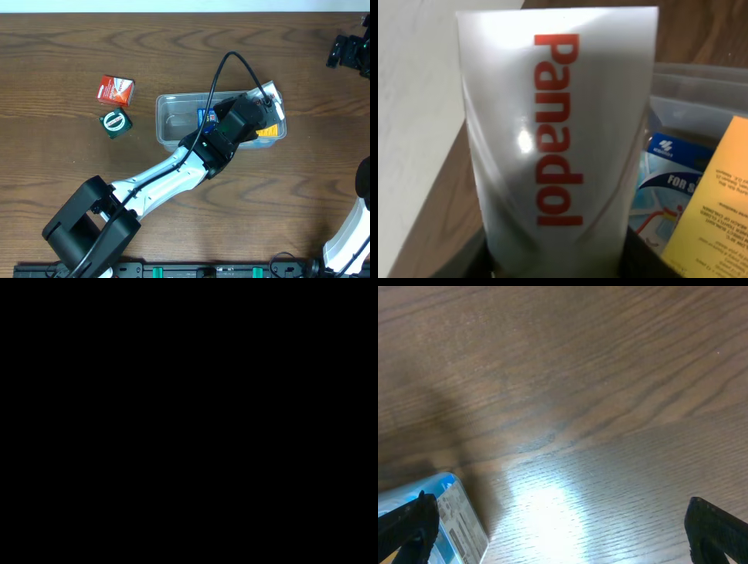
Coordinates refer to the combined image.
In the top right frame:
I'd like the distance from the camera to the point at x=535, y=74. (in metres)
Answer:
I'd say 0.060 metres.
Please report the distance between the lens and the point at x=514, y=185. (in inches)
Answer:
The camera is 2.5 inches from the point at x=514, y=185.
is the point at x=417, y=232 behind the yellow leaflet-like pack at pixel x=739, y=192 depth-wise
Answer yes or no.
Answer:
Yes
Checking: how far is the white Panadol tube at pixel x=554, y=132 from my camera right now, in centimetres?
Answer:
I'd say 6.2 centimetres.
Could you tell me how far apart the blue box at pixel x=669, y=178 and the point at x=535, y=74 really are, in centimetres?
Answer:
Straight line: 15.9 centimetres.
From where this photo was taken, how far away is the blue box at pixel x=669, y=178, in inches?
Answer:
I'd say 7.4 inches.
